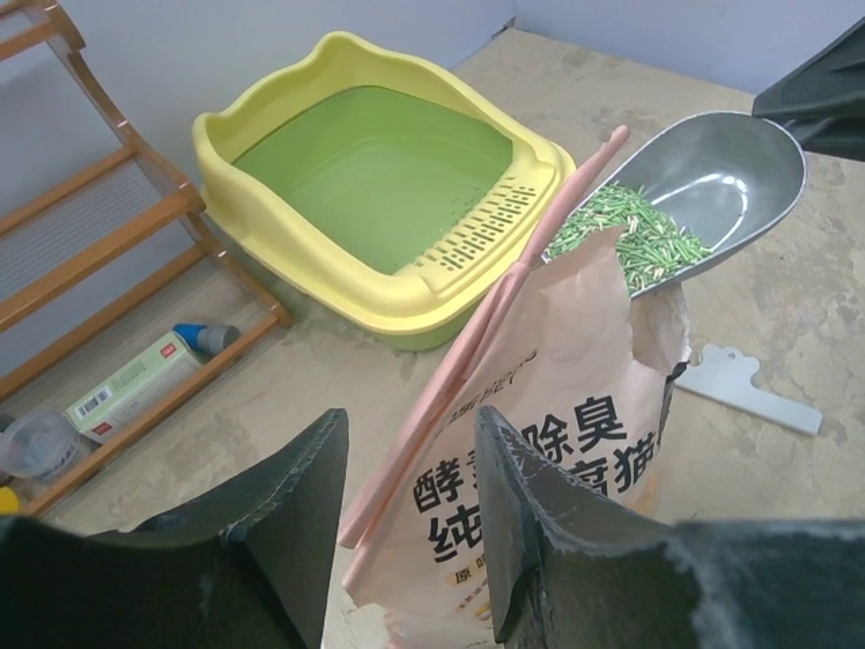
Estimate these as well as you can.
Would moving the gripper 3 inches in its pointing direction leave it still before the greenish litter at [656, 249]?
yes

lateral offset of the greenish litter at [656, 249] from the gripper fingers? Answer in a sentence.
The horizontal offset in the image from the tool tip to the greenish litter at [656, 249] is 4.7 inches to the right.

